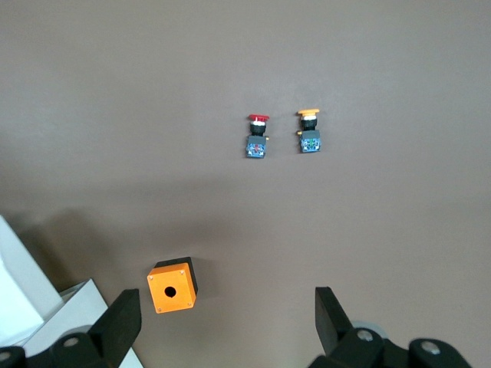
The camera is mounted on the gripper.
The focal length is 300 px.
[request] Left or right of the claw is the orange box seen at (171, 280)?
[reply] left
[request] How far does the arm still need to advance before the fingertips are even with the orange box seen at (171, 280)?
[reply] ~0.364 m
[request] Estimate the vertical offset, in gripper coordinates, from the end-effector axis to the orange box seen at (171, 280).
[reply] down: 0.157 m
